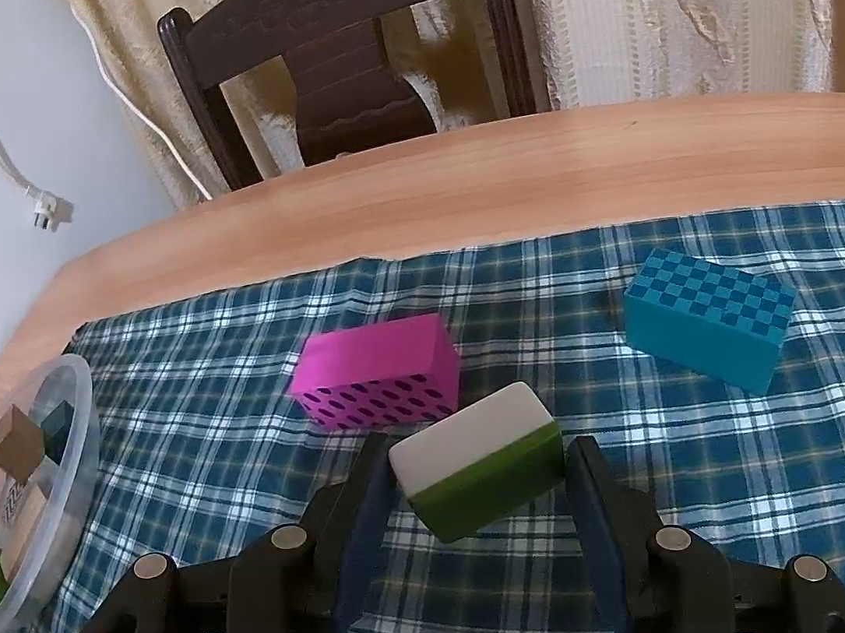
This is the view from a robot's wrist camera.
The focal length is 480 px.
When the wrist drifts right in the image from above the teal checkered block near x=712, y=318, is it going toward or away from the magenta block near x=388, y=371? away from
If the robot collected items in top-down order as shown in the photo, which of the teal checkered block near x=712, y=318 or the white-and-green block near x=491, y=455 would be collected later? the white-and-green block
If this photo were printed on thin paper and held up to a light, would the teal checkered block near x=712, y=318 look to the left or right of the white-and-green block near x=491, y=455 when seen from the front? right
